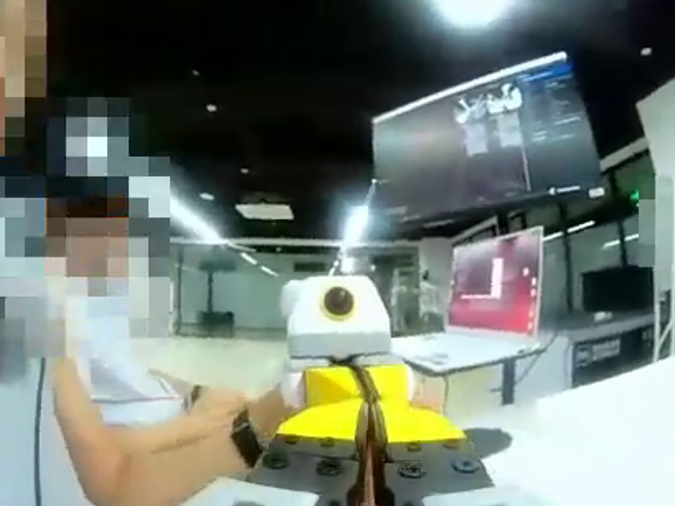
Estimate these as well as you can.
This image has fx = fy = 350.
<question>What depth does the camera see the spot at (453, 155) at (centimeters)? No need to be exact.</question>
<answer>80</answer>
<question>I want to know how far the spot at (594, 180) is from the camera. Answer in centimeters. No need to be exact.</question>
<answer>54</answer>
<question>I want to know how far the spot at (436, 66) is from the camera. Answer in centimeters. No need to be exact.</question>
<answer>226</answer>
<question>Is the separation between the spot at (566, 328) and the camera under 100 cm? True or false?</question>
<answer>False</answer>
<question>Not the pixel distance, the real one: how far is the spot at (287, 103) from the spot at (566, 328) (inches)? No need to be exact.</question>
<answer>113</answer>
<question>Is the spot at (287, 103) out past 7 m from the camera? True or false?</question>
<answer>False</answer>
